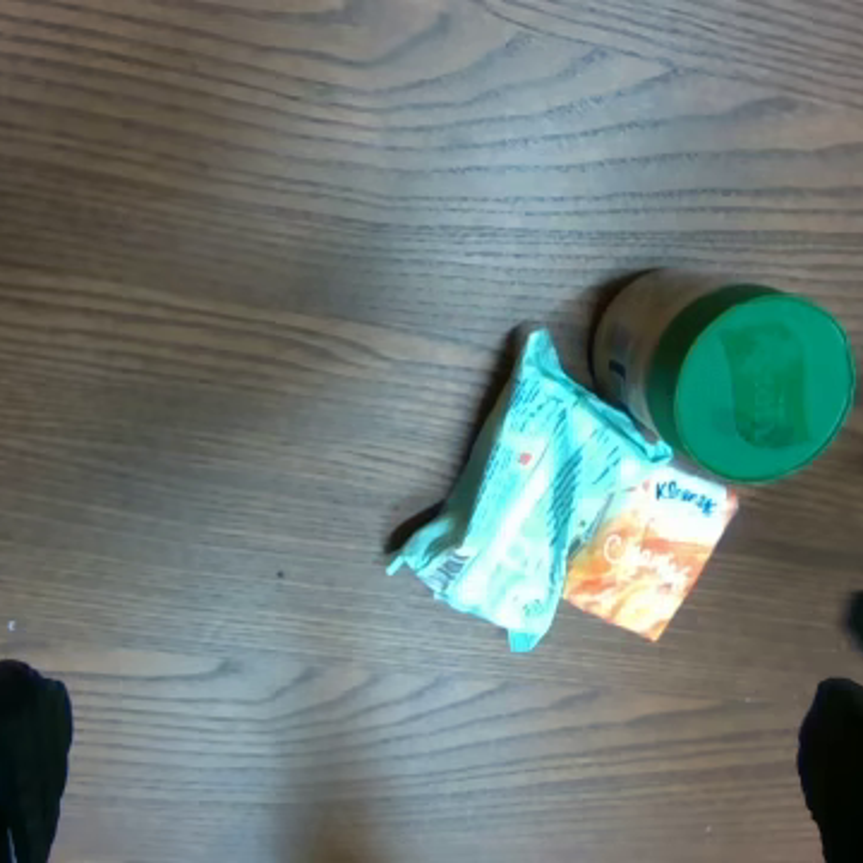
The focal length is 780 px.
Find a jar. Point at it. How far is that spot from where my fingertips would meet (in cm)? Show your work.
Where the fingertips would meet: at (423, 709), depth ≈ 9.5 cm
Jar: at (725, 363), depth ≈ 25.4 cm
Forward = object depth - fingertip depth = 25.4 - 9.5 = 15.9 cm
Right of the fingertips ≈ 9.7 cm
Down from the fingertips ≈ -5.7 cm
Straight-line distance = sqrt(forward^2 + right^2 + down^2) = sqrt(15.9^2 + 9.7^2 + (-5.7)^2) = 19.5 cm
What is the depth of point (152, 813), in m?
0.375
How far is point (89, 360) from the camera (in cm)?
31.0
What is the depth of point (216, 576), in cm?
34.4
